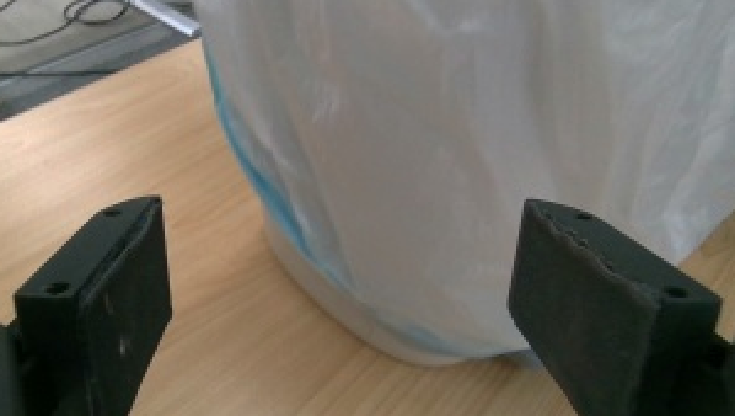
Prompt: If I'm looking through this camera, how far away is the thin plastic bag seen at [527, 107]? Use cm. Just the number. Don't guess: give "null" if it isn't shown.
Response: 16.7

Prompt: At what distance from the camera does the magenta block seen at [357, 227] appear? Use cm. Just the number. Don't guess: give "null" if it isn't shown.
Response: null

